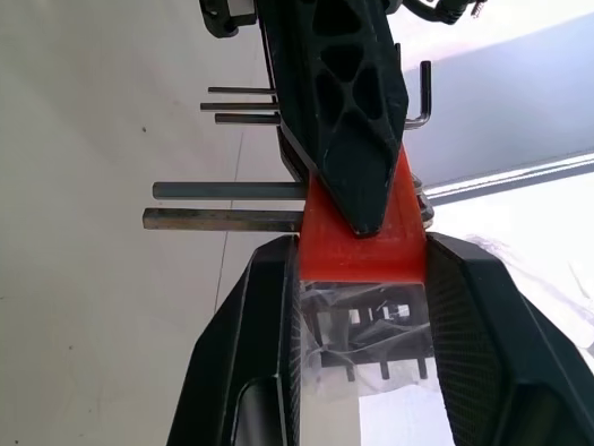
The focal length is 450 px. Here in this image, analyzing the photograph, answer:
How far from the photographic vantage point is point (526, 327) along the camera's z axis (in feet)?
0.213

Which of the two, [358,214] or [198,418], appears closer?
[198,418]

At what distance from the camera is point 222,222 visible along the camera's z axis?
0.103 meters

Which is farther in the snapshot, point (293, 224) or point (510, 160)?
point (510, 160)

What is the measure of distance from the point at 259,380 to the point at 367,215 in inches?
1.70

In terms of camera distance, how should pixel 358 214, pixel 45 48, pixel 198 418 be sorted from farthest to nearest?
pixel 45 48, pixel 358 214, pixel 198 418

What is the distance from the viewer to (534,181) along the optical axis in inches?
30.06

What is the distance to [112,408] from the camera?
0.725ft

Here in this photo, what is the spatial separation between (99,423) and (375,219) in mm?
189

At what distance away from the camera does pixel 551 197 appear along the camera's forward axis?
0.743 meters

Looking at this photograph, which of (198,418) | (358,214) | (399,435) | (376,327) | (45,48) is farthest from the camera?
(399,435)

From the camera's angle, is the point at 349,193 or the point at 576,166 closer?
the point at 349,193

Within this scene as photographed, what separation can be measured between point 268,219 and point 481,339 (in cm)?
5.3

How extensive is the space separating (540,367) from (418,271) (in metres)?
0.033

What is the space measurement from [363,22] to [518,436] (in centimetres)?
7.9

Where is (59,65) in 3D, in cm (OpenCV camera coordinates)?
(-13.2, -8.8, 24.4)

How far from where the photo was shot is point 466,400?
6.9 centimetres

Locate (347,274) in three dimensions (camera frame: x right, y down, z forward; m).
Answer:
(0.010, 0.011, 0.092)

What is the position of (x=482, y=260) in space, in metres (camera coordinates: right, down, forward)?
(0.032, 0.006, 0.076)

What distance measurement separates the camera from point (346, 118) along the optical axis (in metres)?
0.092

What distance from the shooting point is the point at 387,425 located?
677 millimetres

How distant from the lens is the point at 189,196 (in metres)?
0.114
